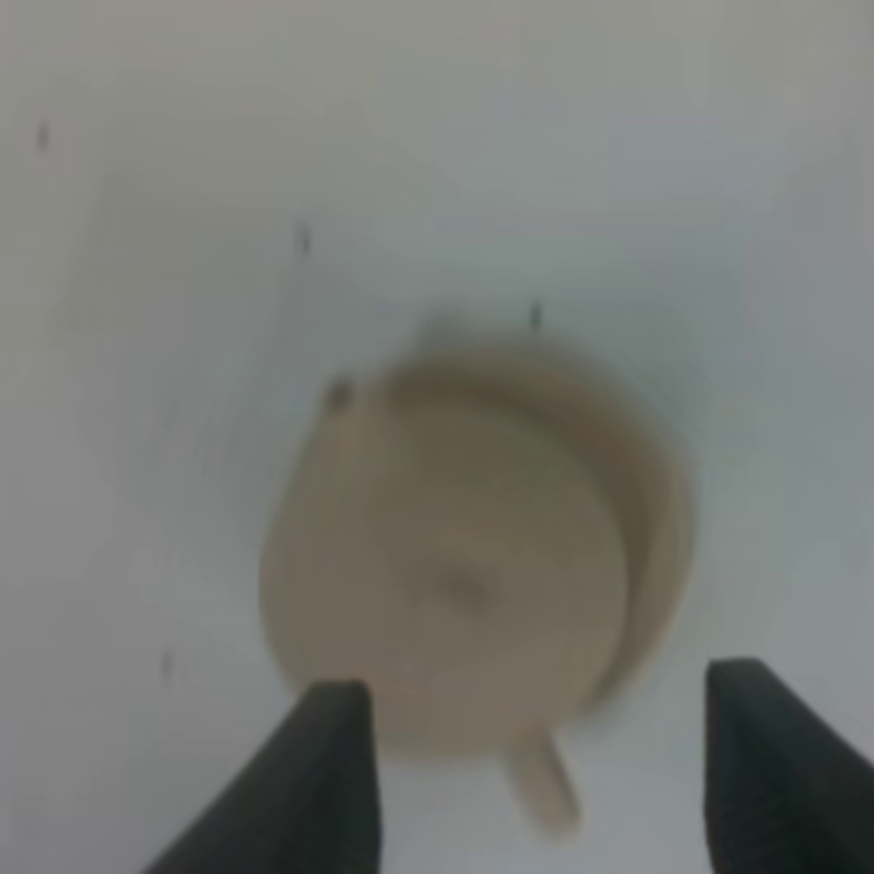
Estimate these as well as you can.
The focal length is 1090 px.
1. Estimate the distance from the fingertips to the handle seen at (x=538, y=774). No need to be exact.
0.19 metres
